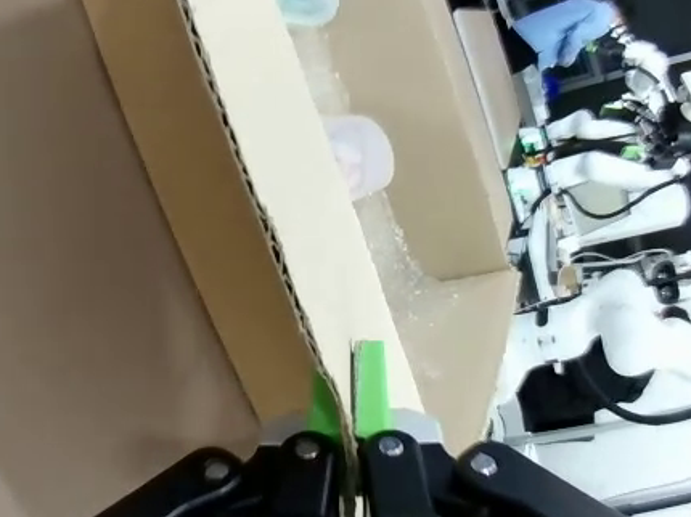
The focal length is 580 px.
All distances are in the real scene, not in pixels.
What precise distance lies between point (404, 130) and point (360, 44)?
0.270ft

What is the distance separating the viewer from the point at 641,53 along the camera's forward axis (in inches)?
82.66

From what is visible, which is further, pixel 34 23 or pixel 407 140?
pixel 407 140

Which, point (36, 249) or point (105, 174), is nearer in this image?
point (36, 249)

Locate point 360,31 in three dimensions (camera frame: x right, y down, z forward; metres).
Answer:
(0.014, -0.189, 0.461)

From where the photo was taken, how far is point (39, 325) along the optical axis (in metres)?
0.194

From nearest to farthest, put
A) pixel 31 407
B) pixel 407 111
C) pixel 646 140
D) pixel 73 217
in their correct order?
pixel 31 407 < pixel 73 217 < pixel 407 111 < pixel 646 140

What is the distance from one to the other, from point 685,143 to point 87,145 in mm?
943

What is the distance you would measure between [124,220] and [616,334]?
3.433ft

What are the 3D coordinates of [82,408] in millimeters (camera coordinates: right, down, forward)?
(-100, 59, 203)

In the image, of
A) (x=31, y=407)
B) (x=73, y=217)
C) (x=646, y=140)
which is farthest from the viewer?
(x=646, y=140)

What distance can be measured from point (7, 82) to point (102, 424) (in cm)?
13.9

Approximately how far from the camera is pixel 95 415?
0.681 feet

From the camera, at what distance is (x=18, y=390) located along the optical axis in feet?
0.590

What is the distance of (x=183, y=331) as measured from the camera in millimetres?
259

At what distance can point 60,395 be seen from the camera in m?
0.195

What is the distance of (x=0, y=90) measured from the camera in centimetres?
19.0

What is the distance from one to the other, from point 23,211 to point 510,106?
267.5 cm

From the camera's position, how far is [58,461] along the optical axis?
18.8cm

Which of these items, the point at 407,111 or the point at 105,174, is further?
the point at 407,111

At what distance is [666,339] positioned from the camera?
1.037 metres

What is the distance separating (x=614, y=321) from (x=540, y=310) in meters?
0.159

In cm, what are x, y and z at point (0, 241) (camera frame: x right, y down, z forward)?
(-12.4, -0.4, 18.4)
